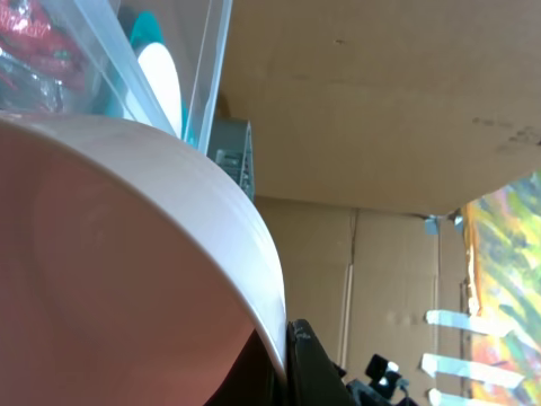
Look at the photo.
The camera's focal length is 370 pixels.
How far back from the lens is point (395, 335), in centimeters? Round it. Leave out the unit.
119
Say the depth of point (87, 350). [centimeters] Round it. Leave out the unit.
13
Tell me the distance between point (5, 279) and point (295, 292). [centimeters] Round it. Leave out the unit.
115
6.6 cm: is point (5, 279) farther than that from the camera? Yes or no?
Yes
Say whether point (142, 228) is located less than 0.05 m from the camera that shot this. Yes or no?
No
